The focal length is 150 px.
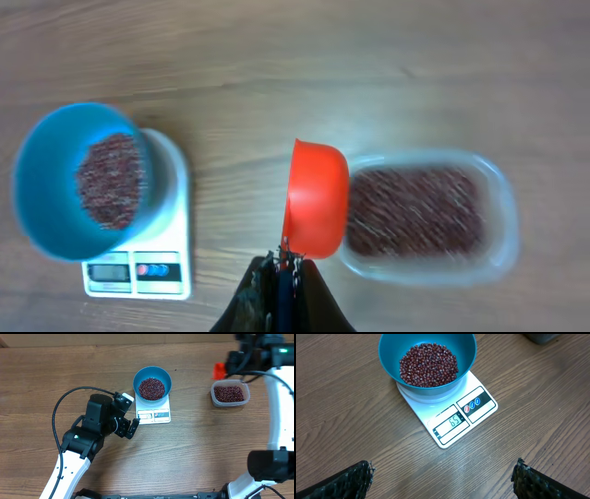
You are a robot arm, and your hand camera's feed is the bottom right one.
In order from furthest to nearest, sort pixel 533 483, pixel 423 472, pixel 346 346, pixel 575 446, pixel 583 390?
pixel 346 346, pixel 583 390, pixel 575 446, pixel 423 472, pixel 533 483

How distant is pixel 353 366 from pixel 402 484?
11.79 inches

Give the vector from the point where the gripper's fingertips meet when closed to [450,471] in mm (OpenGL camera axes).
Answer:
(14, -71, -191)

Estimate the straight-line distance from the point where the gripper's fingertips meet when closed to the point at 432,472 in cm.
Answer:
20.4

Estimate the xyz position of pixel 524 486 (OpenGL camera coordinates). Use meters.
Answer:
(0.046, -0.040, -0.085)

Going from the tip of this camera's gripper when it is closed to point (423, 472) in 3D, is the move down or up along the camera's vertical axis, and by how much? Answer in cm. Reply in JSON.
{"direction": "down", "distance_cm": 7.2}

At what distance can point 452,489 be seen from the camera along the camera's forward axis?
277 millimetres

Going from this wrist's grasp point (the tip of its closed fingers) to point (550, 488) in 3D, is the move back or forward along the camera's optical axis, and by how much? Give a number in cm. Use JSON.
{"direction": "back", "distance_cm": 3.0}

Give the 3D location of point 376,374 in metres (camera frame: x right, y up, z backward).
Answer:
(-0.159, 0.102, -0.352)

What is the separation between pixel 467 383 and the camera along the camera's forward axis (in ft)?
1.05

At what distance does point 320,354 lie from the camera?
0.37 m

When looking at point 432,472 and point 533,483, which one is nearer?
point 533,483

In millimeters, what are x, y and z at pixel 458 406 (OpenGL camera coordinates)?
(31, 22, -307)

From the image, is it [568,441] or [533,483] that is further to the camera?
[568,441]

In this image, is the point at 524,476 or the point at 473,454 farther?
the point at 473,454

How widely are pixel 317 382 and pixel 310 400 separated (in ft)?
0.15

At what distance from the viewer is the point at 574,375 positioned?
35.9cm

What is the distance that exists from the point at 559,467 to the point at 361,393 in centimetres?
44.6

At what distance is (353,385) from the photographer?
342 mm

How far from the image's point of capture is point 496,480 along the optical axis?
283 millimetres

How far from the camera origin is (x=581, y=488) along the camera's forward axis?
28.2 cm

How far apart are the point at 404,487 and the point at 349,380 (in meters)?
0.27

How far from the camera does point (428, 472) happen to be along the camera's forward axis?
0.935 feet

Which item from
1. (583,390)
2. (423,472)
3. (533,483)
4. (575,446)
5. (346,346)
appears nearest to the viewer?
(533,483)

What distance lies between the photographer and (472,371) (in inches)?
14.09

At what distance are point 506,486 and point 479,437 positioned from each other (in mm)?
103

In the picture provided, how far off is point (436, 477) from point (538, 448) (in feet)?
0.70
